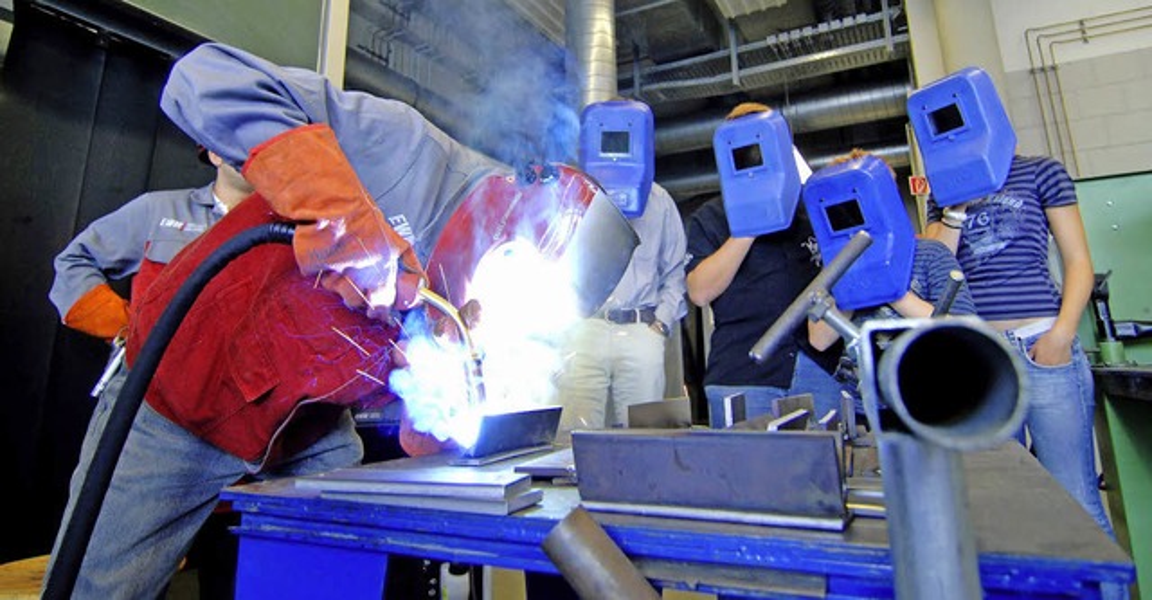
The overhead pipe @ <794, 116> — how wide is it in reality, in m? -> 0.163 meters
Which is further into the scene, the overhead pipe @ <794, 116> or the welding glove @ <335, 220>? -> the overhead pipe
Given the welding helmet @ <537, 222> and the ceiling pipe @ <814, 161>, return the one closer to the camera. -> the welding helmet
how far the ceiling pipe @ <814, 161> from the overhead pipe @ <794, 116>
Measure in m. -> 0.617 meters
